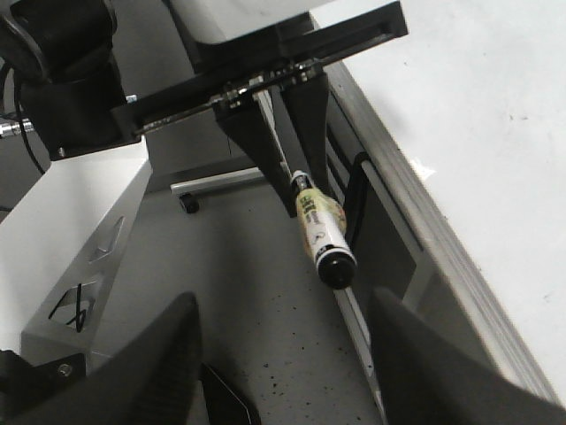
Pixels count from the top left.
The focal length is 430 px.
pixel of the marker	(x=320, y=232)
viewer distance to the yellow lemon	Not visible.
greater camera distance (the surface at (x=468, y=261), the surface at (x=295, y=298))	The surface at (x=295, y=298).
